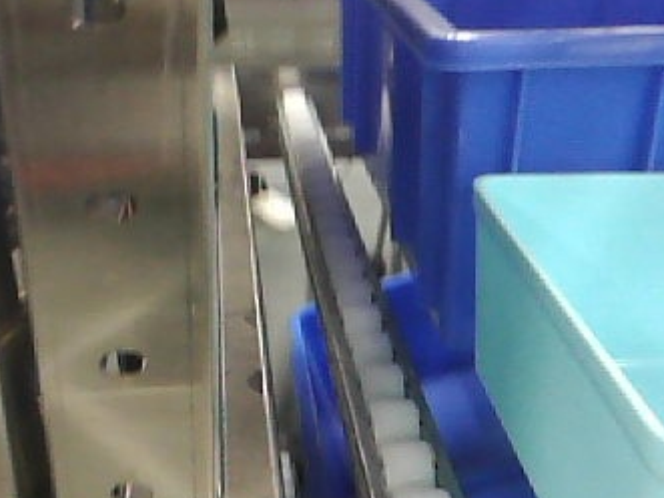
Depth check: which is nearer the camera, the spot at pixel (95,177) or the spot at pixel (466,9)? The spot at pixel (95,177).
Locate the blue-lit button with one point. Blue-lit button not visible.
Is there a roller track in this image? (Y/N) Y.
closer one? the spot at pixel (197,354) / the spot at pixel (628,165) The spot at pixel (197,354).
